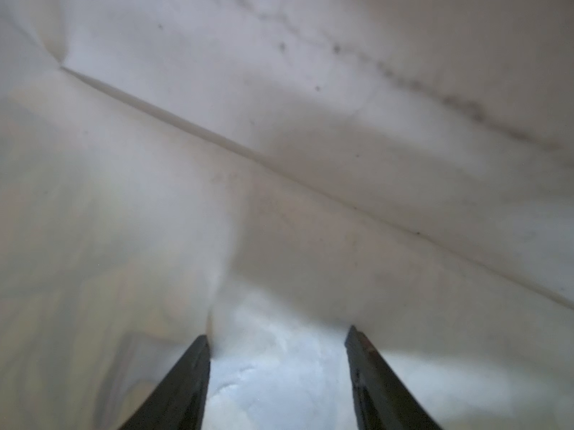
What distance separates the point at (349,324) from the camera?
11.0 cm.
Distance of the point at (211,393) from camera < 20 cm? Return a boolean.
True
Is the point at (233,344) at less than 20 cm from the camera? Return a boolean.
True
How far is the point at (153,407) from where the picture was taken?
5.9 cm.
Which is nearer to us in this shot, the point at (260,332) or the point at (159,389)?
The point at (159,389).
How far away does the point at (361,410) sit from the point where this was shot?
8.5 cm.
